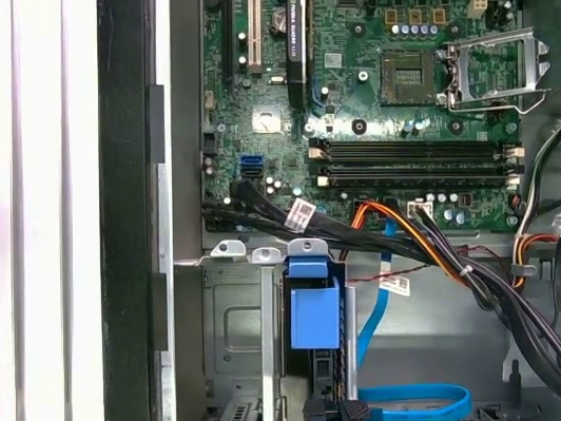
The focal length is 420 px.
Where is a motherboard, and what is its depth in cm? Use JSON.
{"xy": [326, 110], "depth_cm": 32.3}
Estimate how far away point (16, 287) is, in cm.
34.2
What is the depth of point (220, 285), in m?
0.339
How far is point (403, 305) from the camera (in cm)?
34.6
